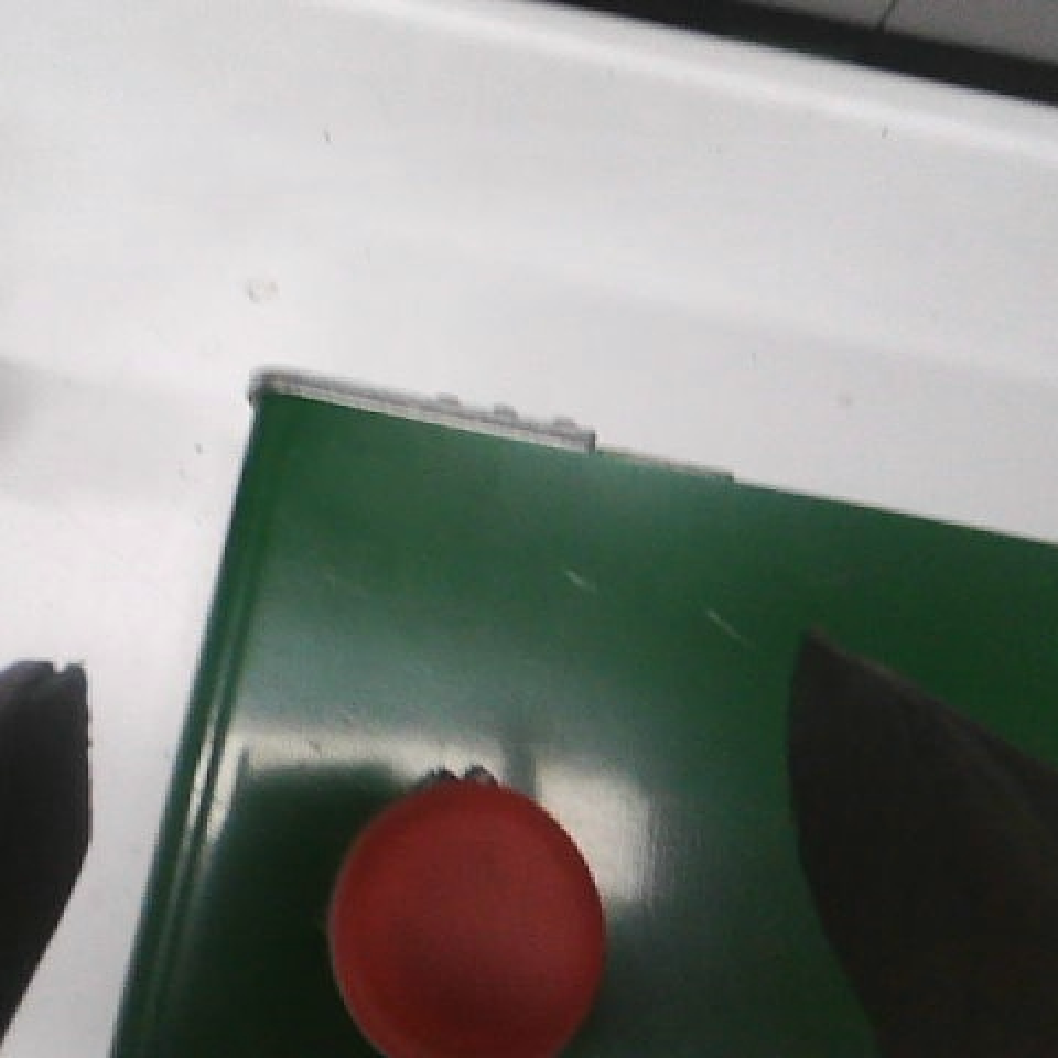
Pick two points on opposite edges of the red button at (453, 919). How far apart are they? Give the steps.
Actual size ≈ 4.1 cm
Edge pixels: (329, 919), (602, 919)
Size in pixels = 602 − 329 = 273 px
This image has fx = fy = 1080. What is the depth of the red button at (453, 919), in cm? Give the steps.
Depth = focal length × actual size ÷ size in pixels = 1080 × 4.1 ÷ 273 = 16.2 cm
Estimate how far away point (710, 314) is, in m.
0.34
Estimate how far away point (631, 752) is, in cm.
23.2
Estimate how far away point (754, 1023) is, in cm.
21.8
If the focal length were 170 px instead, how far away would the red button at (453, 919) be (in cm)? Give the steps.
Depth = focal length × actual size ÷ size in pixels = 170 × 4.1 ÷ 273 = 2.6 cm
